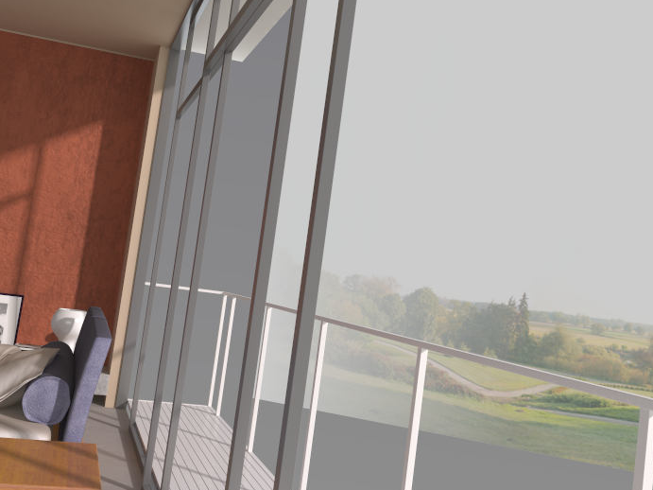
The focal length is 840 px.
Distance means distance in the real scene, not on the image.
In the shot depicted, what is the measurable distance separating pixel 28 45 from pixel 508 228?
17237mm

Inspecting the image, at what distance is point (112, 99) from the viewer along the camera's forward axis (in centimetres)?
779

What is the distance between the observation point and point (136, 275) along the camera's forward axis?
7248 millimetres

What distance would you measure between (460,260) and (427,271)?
99 cm

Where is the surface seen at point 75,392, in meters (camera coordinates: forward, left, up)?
(3.35, 0.99, -0.58)

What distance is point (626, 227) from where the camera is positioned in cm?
2177

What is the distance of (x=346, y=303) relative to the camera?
24576 mm

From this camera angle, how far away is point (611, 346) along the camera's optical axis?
71.0 ft

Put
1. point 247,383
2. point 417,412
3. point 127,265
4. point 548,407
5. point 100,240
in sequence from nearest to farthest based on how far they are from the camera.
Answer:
point 247,383 < point 417,412 < point 127,265 < point 100,240 < point 548,407

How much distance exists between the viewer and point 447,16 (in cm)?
2421

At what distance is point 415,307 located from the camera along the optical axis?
23755mm

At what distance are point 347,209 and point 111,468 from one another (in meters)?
20.0

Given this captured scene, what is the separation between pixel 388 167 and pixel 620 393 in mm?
22603

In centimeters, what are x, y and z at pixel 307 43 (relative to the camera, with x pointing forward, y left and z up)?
(2589, 59, 626)

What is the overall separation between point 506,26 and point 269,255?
22471 millimetres

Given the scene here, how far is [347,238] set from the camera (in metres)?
24.8

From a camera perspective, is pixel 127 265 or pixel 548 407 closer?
pixel 127 265

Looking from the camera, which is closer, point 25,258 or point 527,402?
point 25,258

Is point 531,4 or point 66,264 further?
point 531,4

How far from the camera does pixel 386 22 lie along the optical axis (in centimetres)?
2493

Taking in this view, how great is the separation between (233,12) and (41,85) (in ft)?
13.0

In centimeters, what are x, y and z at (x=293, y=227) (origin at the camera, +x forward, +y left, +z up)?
(2546, 100, 54)

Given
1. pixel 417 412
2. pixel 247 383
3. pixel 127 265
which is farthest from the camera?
pixel 127 265
